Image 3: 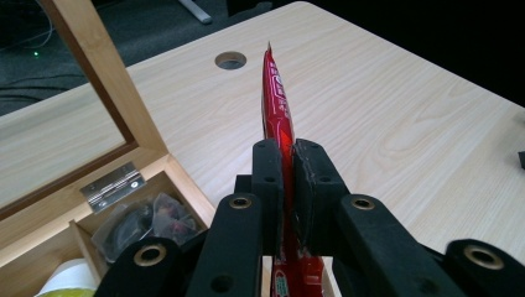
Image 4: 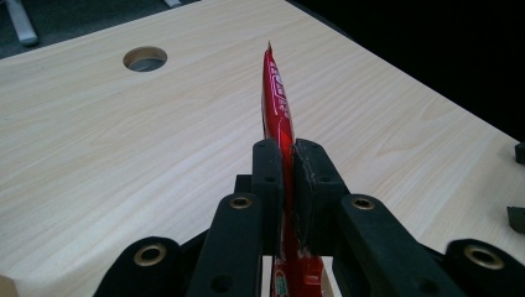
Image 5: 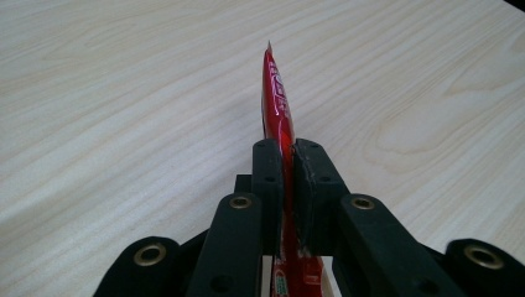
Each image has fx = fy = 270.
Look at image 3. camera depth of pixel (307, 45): 46 cm.
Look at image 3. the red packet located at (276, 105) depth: 11 cm.
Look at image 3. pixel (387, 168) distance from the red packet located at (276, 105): 24 cm.
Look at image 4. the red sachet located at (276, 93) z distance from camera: 11 cm.
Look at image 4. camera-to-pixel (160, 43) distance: 34 cm.
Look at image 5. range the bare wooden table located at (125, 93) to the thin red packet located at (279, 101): 11 cm.
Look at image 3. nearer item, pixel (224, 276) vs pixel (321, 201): Pixel (224, 276).
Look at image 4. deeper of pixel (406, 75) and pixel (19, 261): Pixel (406, 75).
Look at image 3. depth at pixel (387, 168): 30 cm.
